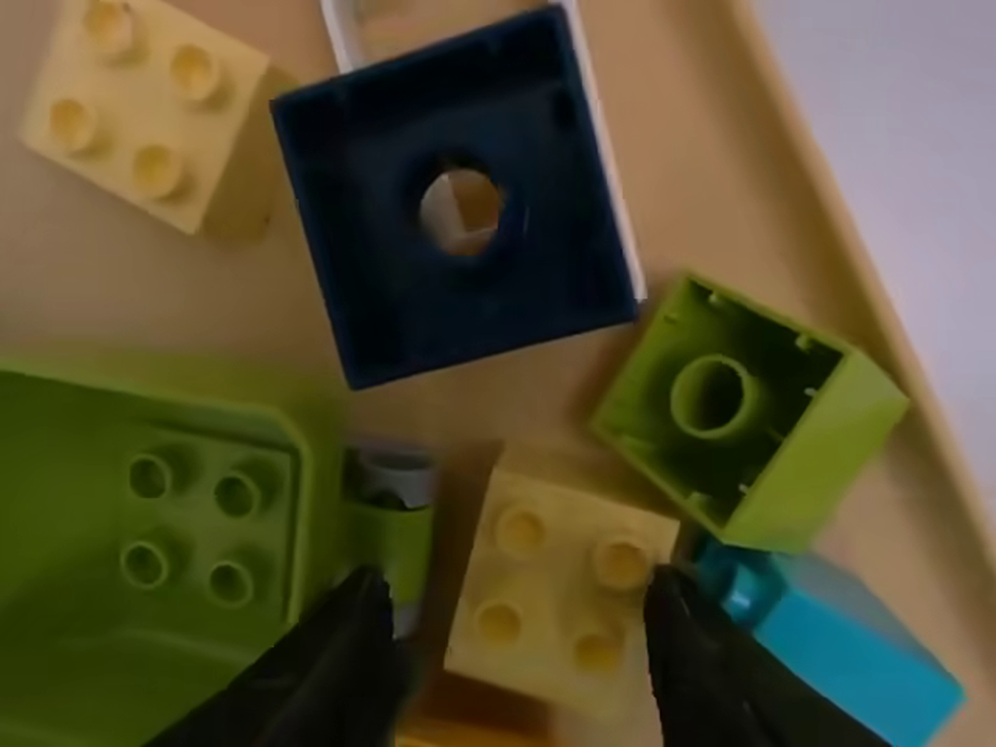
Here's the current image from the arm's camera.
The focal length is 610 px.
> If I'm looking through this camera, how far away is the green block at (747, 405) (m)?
Maybe 0.089 m.
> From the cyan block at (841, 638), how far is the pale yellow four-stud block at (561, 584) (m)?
I'd say 0.042 m.
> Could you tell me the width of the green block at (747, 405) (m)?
That'd be about 0.040 m.
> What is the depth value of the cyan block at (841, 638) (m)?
Somewhere near 0.086 m.
